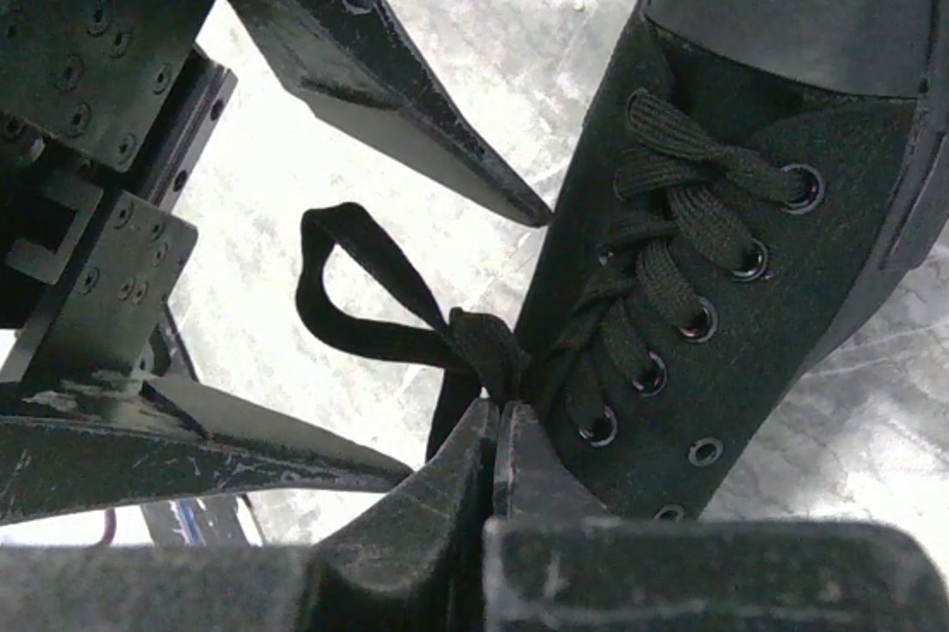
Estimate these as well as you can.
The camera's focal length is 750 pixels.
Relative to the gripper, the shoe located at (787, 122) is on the right.
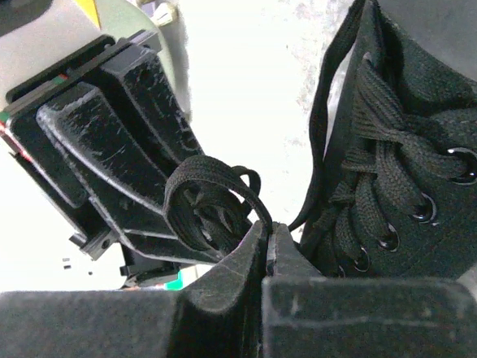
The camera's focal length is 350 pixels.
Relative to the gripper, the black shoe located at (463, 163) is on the right.
